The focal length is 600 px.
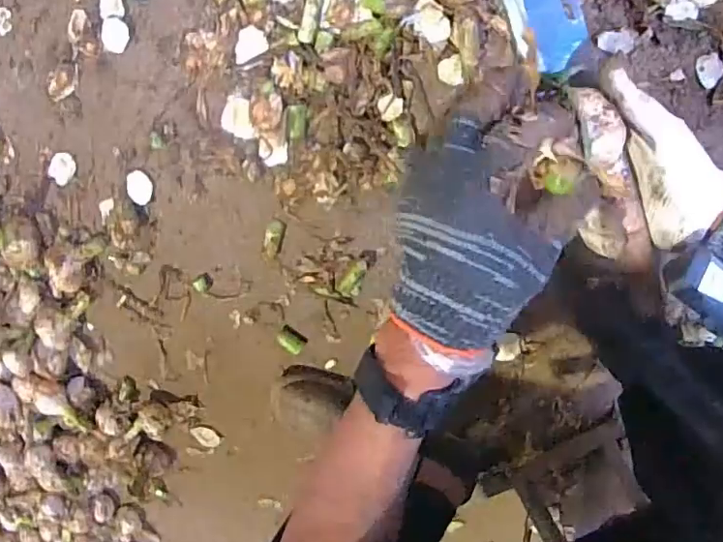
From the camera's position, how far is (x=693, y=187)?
0.33 meters

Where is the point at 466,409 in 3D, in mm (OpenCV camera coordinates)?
(119, 166, 689)

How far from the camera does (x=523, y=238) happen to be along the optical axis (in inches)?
12.20

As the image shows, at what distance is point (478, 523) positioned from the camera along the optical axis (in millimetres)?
803

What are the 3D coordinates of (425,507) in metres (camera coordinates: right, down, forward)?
(0.056, 0.257, 0.612)

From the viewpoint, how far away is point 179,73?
0.59 metres

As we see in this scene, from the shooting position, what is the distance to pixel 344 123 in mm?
577

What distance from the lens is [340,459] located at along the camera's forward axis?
0.37m

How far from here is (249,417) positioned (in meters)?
0.78

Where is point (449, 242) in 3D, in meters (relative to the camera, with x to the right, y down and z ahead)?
(0.046, -0.015, 0.308)

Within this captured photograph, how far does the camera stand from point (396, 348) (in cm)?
34.2

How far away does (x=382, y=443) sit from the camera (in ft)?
1.16
